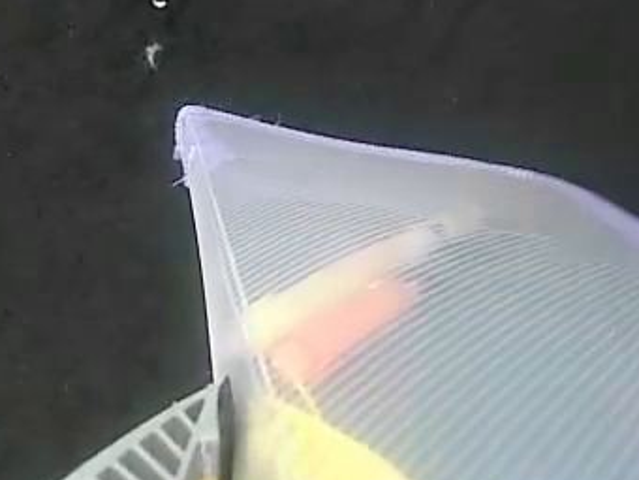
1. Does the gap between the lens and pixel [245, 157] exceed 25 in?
no
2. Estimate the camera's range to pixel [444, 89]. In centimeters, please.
29.9 cm
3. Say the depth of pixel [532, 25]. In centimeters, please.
30.2 cm
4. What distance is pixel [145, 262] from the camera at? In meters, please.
0.290 m
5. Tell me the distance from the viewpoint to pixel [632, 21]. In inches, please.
12.0 in
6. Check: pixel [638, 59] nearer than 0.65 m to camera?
yes
